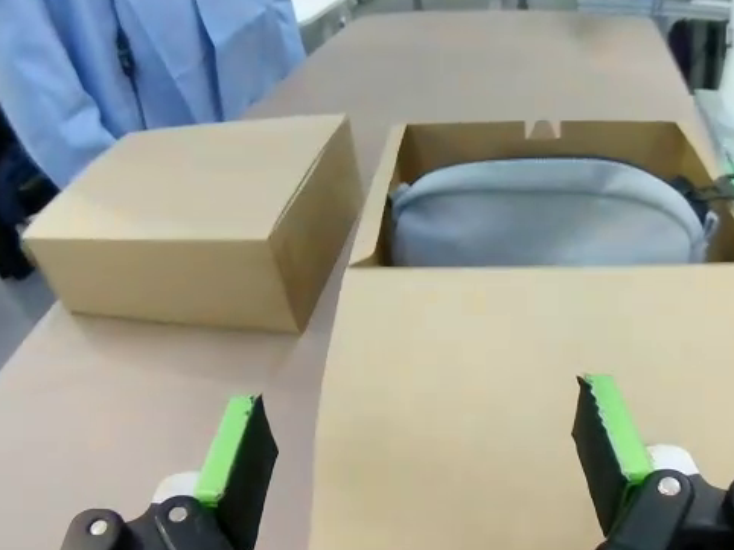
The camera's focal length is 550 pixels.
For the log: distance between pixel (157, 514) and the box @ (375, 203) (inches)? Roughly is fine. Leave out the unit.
10
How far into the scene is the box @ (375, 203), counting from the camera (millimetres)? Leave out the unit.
333
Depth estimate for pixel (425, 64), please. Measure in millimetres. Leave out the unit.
752
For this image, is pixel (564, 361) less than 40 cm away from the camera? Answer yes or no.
Yes
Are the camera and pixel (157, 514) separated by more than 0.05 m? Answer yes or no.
Yes
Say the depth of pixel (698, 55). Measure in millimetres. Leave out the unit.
1776
